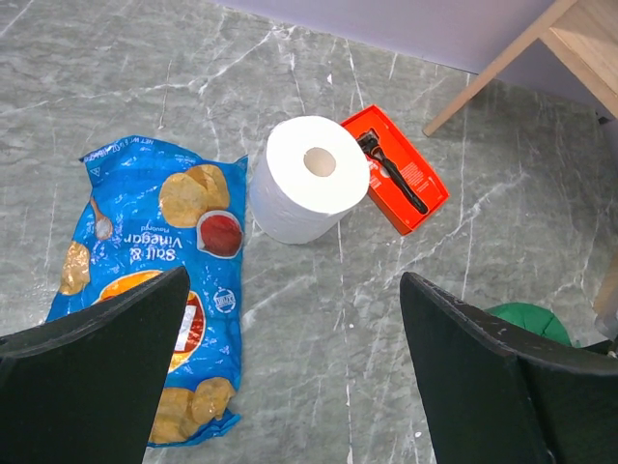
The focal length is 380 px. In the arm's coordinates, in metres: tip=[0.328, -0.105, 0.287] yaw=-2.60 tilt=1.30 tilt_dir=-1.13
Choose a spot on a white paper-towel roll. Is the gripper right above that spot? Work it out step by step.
White paper-towel roll: pixel (310, 179)
Where the gripper would land: (215, 345)
Error right in the image ≈ 0.065 m
Error up in the image ≈ 0.152 m
Image right, in the arm's axes = (cos(yaw), sin(yaw)) = (cos(-2.60), sin(-2.60)) = (-0.857, -0.516)
Image up, in the arm's axes = (-sin(yaw), cos(yaw)) = (0.516, -0.857)
Move = error right · image right + error up · image up = 0.065 · (-0.857, -0.516) + 0.152 · (0.516, -0.857) = (0.023, -0.164) m
Goal = tip + move = (0.328, -0.105) + (0.023, -0.164) = (0.351, -0.269) m
Length of the move = √(0.023² + (-0.164)²) = 0.166 m
Lined up (within 0.02 m)? 0.166 ≥ 0.02, so no
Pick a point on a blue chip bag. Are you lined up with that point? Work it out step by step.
Blue chip bag: pixel (164, 210)
Where the gripper would land: (215, 345)
Error right in the image ≈ -0.065 m
Error up in the image ≈ 0.124 m
Image right, in the arm's axes = (cos(yaw), sin(yaw)) = (cos(-2.60), sin(-2.60)) = (-0.857, -0.516)
Image up, in the arm's axes = (-sin(yaw), cos(yaw)) = (0.516, -0.857)
Move = error right · image right + error up · image up = -0.065 · (-0.857, -0.516) + 0.124 · (0.516, -0.857) = (0.120, -0.073) m
Goal = tip + move = (0.328, -0.105) + (0.120, -0.073) = (0.448, -0.178) m
Length of the move = √(0.120² + (-0.073)²) = 0.140 m
Lined up (within 0.02 m)? 0.140 ≥ 0.02, so no
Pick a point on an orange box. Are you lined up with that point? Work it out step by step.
Orange box: pixel (421, 178)
Where the gripper would land: (215, 345)
Error right in the image ≈ 0.262 m
Error up in the image ≈ 0.244 m
Image right, in the arm's axes = (cos(yaw), sin(yaw)) = (cos(-2.60), sin(-2.60)) = (-0.857, -0.516)
Image up, in the arm's axes = (-sin(yaw), cos(yaw)) = (0.516, -0.857)
Move = error right · image right + error up · image up = 0.262 · (-0.857, -0.516) + 0.244 · (0.516, -0.857) = (-0.099, -0.344) m
Goal = tip + move = (0.328, -0.105) + (-0.099, -0.344) = (0.229, -0.449) m
Length of the move = √((-0.099)² + (-0.344)²) = 0.358 m
Lined up (within 0.02 m)? 0.358 ≥ 0.02, so no
